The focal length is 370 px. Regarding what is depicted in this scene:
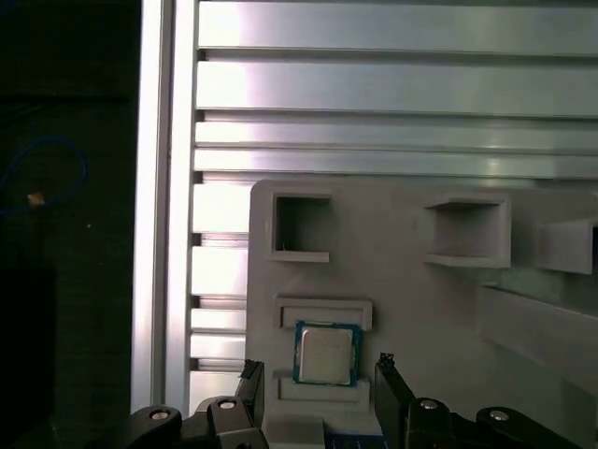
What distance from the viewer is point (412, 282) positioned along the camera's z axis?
228mm

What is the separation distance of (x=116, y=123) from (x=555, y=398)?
1216 mm

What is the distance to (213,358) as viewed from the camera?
23.7cm

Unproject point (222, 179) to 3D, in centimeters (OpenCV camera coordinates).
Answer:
(-5.0, -3.2, 24.1)

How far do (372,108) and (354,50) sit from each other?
0.04m

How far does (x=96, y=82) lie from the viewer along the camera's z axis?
1114 millimetres

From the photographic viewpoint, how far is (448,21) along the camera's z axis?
0.24 meters

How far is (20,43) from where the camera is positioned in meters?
1.12

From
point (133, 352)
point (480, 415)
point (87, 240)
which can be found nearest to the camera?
point (480, 415)

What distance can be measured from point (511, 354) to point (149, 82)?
0.29 metres

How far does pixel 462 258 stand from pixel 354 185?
0.252 feet

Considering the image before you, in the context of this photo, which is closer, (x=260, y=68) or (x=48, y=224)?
(x=260, y=68)

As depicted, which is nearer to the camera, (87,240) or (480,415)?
(480,415)

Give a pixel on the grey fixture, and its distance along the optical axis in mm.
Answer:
(411, 309), 228 mm

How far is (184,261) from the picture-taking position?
237 mm

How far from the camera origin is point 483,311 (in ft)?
0.73

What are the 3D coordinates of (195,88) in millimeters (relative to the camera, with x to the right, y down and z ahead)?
(-67, -91, 239)

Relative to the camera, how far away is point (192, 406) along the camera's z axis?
235 mm

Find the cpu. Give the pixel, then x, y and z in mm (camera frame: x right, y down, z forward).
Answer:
[324,354], at (15, 72, 214)
